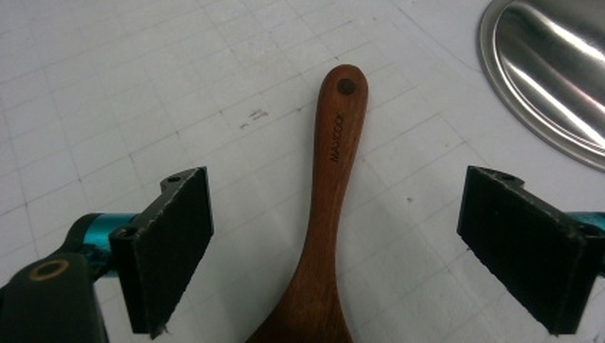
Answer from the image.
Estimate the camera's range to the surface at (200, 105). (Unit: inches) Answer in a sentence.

Seen from the camera, the surface at (200, 105) lies at a depth of 6.4 inches.

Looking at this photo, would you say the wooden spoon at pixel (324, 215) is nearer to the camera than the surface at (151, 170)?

Yes

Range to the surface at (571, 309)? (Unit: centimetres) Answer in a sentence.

The surface at (571, 309) sits 6.1 centimetres from the camera.

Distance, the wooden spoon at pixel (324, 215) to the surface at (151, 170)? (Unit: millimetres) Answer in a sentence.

The surface at (151, 170) lies at a distance from the wooden spoon at pixel (324, 215) of about 85 millimetres.

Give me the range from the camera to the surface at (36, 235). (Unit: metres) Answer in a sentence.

The surface at (36, 235) has a depth from the camera of 0.134 metres.

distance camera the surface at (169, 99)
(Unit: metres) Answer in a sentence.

The surface at (169, 99) is at a depth of 0.163 metres.

